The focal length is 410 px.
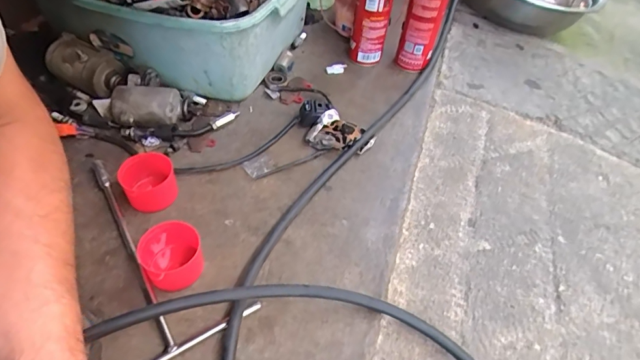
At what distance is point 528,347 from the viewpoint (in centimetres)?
49.2

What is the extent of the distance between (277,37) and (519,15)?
0.632 m

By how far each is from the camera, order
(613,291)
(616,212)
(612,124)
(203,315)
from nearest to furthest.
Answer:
(203,315), (613,291), (616,212), (612,124)

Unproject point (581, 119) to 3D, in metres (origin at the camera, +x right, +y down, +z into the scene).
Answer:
(0.518, -0.121, 0.805)

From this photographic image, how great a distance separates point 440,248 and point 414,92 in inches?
12.91

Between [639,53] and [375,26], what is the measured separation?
2.872 feet

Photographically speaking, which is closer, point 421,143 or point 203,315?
point 203,315

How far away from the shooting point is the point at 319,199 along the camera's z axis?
1.901ft

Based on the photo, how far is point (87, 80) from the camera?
2.114 ft

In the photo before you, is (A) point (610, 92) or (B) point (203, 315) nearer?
(B) point (203, 315)

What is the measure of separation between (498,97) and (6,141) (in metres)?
0.779

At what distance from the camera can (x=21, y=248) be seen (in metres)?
0.291

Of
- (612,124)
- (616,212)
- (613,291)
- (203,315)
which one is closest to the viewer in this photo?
(203,315)

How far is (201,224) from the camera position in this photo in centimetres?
53.4

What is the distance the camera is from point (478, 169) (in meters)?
0.671

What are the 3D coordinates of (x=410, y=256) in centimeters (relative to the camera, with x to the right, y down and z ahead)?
(12.0, 10.2, 54.2)

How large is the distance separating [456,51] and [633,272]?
54.7 centimetres

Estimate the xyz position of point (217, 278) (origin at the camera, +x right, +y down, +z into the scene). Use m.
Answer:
(-0.124, 0.119, 0.492)

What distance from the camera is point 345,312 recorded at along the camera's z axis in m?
0.472

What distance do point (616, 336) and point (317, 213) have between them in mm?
420

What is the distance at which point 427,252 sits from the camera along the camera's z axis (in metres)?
0.551

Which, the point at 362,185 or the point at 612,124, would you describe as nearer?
the point at 362,185

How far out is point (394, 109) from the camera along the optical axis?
0.735 meters
